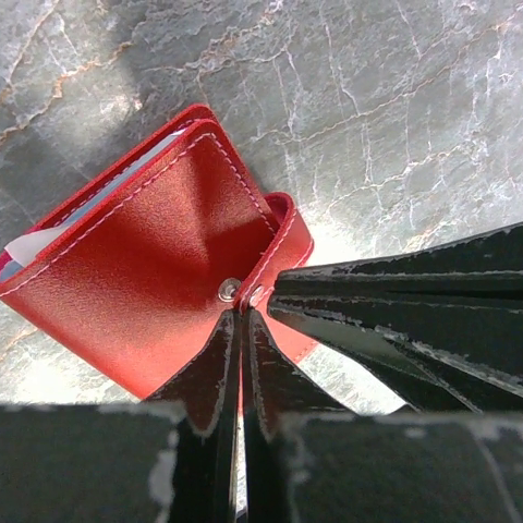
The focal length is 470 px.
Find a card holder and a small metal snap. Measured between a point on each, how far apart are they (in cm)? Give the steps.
Card holder: pixel (168, 236), depth ≈ 13.0 cm
Small metal snap: pixel (229, 286), depth ≈ 14.6 cm
Gap across the image ≈ 2.2 cm
Depth gap = 14.6 - 13.0 = 1.6 cm
Straight-line distance = √(gap across the image² + depth gap²) = √(2.2² + 1.6²) = 2.7 cm
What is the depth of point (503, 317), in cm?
8.2
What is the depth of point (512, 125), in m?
0.211
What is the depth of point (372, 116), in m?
0.170
